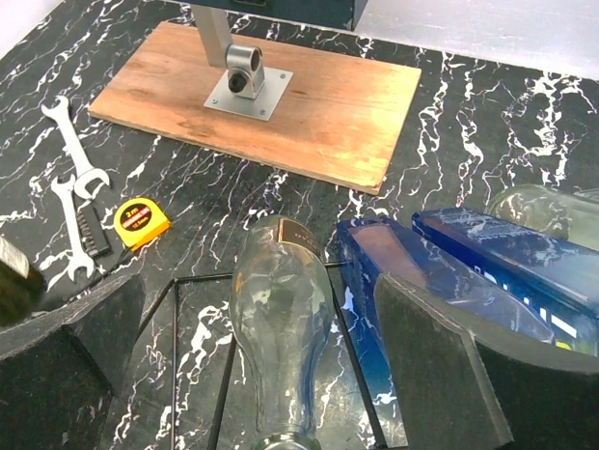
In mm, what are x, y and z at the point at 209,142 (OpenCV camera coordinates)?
(-122, -111, 556)

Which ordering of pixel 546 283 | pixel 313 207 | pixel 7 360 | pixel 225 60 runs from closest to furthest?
pixel 7 360 < pixel 546 283 < pixel 313 207 < pixel 225 60

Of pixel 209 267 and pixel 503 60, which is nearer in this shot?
pixel 209 267

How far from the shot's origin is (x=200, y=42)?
66.3 centimetres

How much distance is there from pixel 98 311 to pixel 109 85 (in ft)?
2.028

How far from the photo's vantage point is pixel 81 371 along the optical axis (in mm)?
94

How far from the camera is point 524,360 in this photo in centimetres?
7.1

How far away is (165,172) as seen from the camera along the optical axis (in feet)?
1.792

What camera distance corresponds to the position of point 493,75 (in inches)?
24.13

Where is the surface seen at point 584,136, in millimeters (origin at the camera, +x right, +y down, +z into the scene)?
(354, -110, 551)

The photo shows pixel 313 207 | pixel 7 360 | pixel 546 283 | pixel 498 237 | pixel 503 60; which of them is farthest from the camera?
pixel 503 60

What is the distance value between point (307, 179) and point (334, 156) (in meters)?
0.044

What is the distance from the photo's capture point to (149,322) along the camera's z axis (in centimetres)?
44.1

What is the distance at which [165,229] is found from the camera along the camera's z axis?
1.637 ft

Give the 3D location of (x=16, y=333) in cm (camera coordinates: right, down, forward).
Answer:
(-6.1, 2.4, 8.5)

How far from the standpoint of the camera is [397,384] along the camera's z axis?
0.128 meters

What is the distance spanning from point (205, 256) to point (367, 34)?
44.4 cm

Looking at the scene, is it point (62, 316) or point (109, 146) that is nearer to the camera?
point (62, 316)

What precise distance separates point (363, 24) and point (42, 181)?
0.530 meters

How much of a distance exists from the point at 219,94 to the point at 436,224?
373 millimetres

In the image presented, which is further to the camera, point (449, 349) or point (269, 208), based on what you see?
point (269, 208)

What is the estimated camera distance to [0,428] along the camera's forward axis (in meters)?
0.064

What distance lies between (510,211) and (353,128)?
215mm
